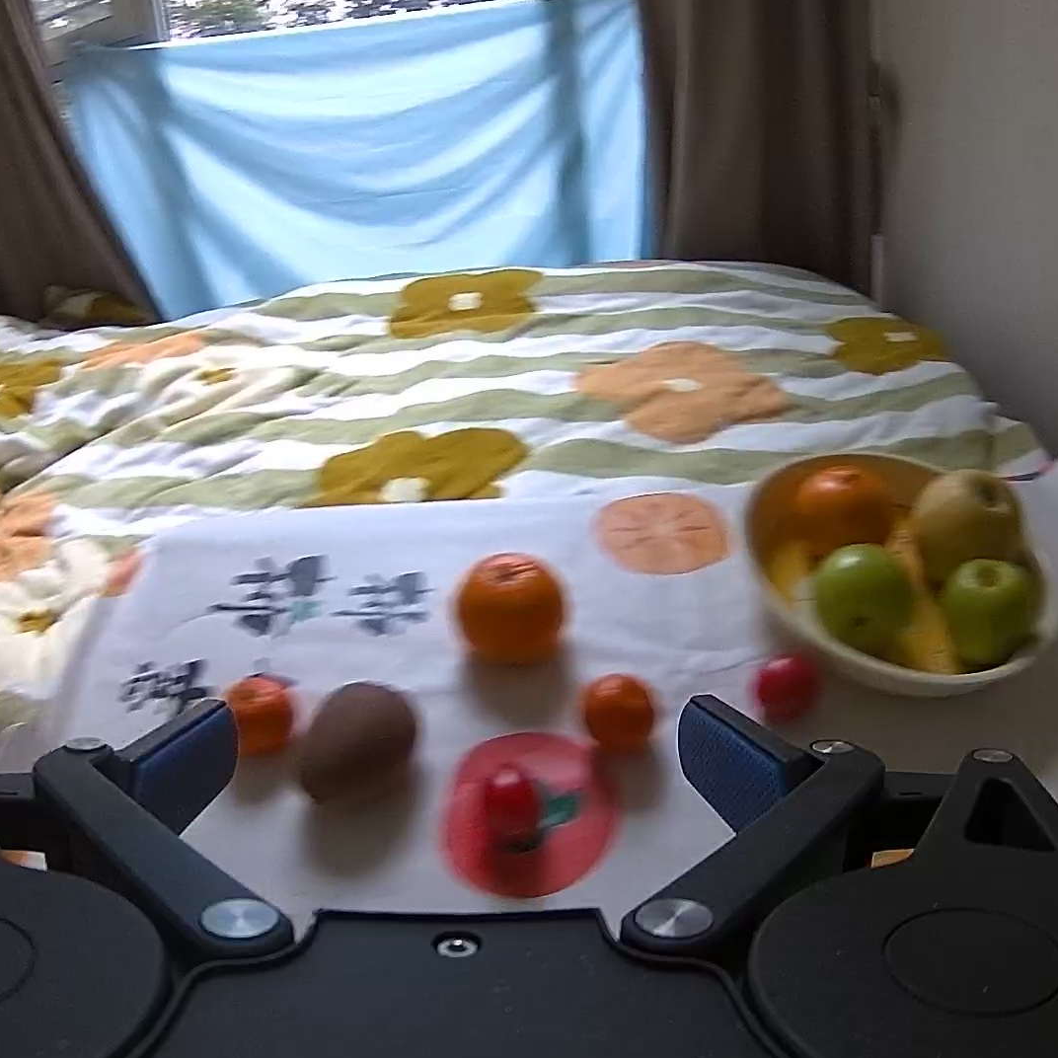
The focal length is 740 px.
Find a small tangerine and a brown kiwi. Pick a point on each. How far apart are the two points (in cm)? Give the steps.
Small tangerine: at (261, 713), depth ≈ 32.8 cm
Brown kiwi: at (357, 739), depth ≈ 30.4 cm
Gap across the image ≈ 4.9 cm
Depth gap = 32.8 − 30.4 = 2.4 cm
Straight-line distance = √(gap across the image² + depth gap²) = √(4.9² + 2.4²) = 5.5 cm
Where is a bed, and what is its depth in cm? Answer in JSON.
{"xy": [470, 389], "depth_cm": 101.2}
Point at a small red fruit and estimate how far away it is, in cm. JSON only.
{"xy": [788, 688], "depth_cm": 31.1}
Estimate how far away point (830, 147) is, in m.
1.263
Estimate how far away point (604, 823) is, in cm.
29.2
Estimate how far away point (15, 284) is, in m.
1.514
